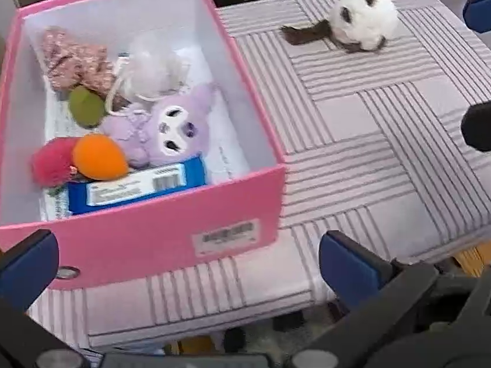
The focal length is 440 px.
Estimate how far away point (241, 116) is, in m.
0.379
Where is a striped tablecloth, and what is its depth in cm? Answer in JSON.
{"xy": [385, 136], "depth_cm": 41.0}
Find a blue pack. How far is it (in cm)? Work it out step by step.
Pixel: (136, 185)
Edges: (68, 200), (205, 170)
Size in the image = √((205 - 68)² + (200 - 170)²) = 140 px
Physical size ≈ 12.8 cm
Distance = focal length · physical size / size in the image = 440 · 12.8 / 140 = 40.2 cm
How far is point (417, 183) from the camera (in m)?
0.367
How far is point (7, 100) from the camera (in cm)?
36.4
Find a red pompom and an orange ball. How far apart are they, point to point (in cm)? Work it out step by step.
Red pompom: at (52, 160), depth ≈ 38.7 cm
Orange ball: at (100, 157), depth ≈ 37.4 cm
Offset across the image ≈ 4.8 cm
Depth offset = 38.7 - 37.4 = 1.3 cm
Distance = √(offset across the image² + depth offset²) = √(4.8² + 1.3²) = 5.0 cm
